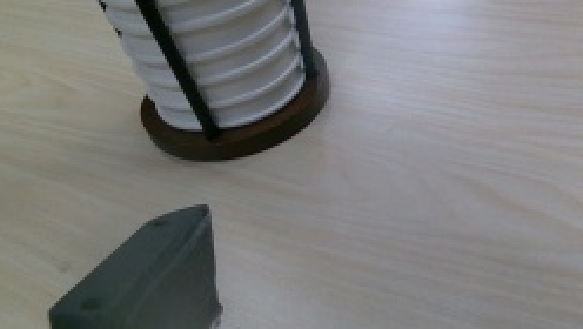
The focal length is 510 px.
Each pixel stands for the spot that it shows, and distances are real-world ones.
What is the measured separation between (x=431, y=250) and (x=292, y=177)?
80mm

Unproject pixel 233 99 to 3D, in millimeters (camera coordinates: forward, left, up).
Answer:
(256, 27, 31)

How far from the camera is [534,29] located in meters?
0.294

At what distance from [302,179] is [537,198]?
0.347 ft

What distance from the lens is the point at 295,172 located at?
248 millimetres

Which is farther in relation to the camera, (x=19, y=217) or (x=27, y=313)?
(x=19, y=217)

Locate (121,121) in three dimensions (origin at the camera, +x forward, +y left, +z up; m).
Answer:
(0.322, 0.099, 0.025)

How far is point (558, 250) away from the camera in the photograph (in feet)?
0.590

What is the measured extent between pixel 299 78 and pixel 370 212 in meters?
0.092

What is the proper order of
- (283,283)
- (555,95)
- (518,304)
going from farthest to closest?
(555,95) > (283,283) > (518,304)

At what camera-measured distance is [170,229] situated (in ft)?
0.303

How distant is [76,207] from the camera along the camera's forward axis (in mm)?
269

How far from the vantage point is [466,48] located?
29.5 cm

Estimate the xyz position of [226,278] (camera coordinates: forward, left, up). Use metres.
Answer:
(0.211, 0.026, -0.047)

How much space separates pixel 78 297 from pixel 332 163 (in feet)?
0.604

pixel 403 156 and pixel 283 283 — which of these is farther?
pixel 403 156

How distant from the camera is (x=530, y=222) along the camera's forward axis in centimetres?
19.3

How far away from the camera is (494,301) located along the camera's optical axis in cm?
17.1

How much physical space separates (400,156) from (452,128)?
31 millimetres

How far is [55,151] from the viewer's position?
12.29 inches

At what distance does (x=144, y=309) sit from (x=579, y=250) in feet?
0.543

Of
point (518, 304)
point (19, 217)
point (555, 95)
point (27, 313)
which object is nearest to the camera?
point (518, 304)

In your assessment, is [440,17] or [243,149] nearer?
[243,149]
